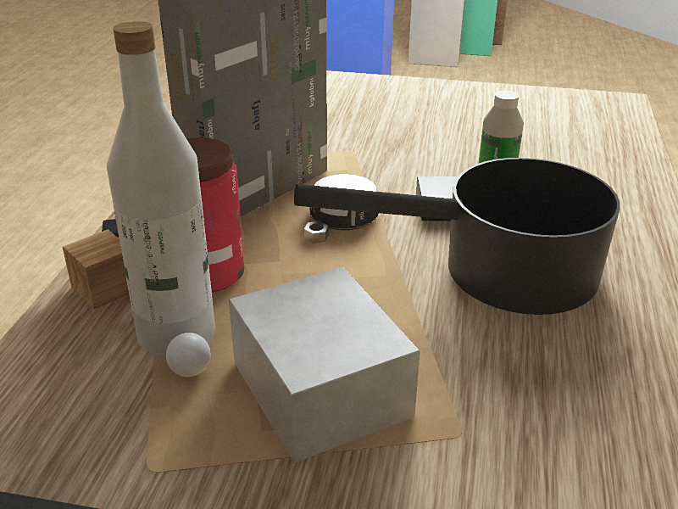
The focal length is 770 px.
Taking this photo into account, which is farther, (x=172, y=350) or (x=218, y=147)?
(x=218, y=147)

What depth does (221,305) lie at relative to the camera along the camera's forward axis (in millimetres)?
797

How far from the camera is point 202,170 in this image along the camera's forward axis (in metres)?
0.74

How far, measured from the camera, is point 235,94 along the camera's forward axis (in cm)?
86.5

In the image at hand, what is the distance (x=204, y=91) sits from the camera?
0.83 metres

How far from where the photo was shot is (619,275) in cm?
84.8

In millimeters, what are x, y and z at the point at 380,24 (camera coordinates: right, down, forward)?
(155, -852, 2857)

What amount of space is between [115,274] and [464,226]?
1.181 feet

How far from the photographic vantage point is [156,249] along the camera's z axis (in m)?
0.67

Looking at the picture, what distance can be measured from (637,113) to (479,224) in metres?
0.60

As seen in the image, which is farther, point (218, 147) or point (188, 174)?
point (218, 147)

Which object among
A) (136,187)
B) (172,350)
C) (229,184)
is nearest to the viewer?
(136,187)

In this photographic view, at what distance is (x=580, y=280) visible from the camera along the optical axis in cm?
77.4

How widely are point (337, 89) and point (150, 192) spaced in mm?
724

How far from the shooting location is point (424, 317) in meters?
0.78

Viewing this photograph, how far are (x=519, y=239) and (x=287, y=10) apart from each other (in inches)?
14.89

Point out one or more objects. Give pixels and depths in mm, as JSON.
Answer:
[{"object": "box", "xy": [323, 361], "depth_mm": 612}, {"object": "cube", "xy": [97, 268], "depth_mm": 774}, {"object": "ball", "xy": [188, 355], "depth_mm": 683}, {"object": "bottle", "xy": [157, 204], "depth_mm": 641}]

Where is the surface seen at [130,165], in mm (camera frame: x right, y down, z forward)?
(-169, -73, 628)
